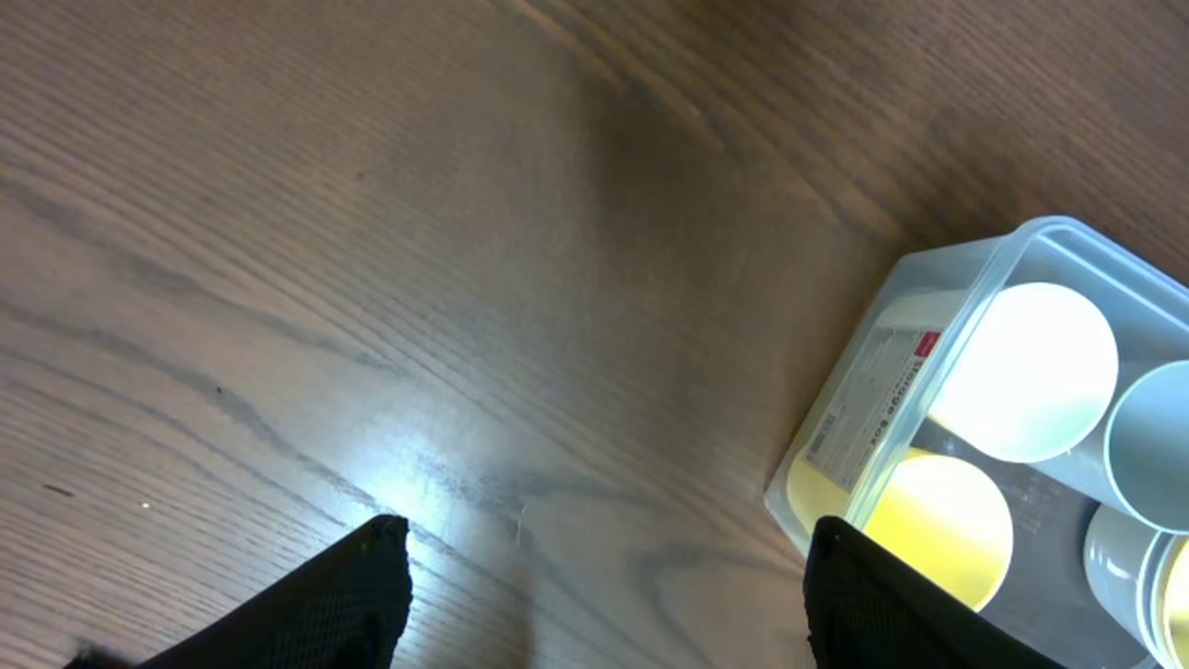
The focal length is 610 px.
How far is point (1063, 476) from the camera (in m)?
0.289
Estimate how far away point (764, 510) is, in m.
0.334
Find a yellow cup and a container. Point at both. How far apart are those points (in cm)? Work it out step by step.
Yellow cup: pixel (939, 523), depth ≈ 25.5 cm
Container: pixel (864, 419), depth ≈ 27.0 cm
Gap across the image ≈ 4.9 cm
Depth gap = 27.0 − 25.5 = 1.5 cm
Straight-line distance = √(gap across the image² + depth gap²) = √(4.9² + 1.5²) = 5.1 cm
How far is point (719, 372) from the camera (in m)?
0.324
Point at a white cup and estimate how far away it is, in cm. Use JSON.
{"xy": [1124, 467], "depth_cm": 26.4}
